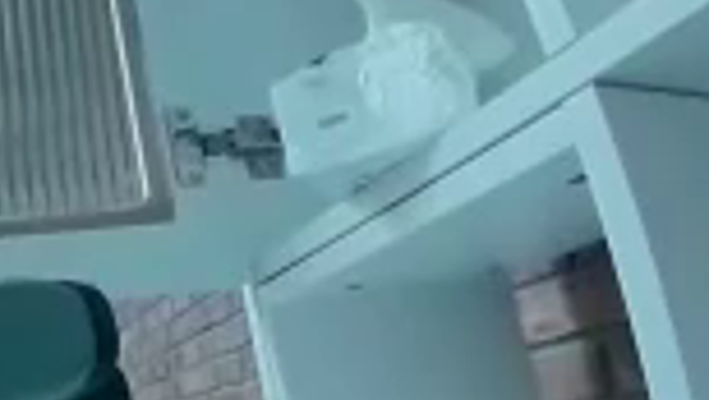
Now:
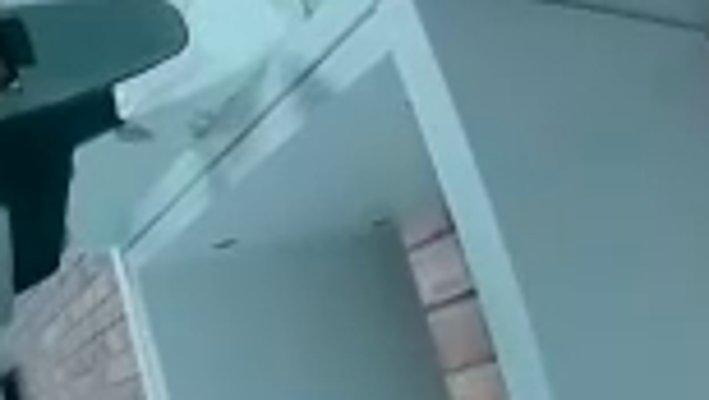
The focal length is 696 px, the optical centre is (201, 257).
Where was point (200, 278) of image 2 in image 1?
[327, 314]
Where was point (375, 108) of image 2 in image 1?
[535, 183]
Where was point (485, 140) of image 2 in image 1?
[656, 233]
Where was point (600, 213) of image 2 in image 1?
out of view
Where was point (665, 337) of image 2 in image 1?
out of view
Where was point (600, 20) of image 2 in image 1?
out of view
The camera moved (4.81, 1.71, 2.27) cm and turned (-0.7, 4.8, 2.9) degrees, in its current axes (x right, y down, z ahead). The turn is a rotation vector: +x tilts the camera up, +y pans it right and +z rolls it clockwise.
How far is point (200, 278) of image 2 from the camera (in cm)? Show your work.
In image 1: (327, 314)
Lens distortion: small
Corrected for the turn = (327, 314) rotated by (0.7, -4.8, -2.9) degrees = (270, 300)
Shift in x = 270 - 200 = 70 px
Pixels from centre = 270 - 201 = 69 px
Depth = (focal length * move right - pixels from centre * move ahead) / shift = (696 * 4.81 - 69 * 2.27) / 70 = (3347.76 - 156.63) / 70 = 3191.13 / 70 = 45.6 cm
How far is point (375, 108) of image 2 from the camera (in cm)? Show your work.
In image 1: (535, 183)
Lens distortion: too large to triangulate
Estimated depth ~ 26.3 cm
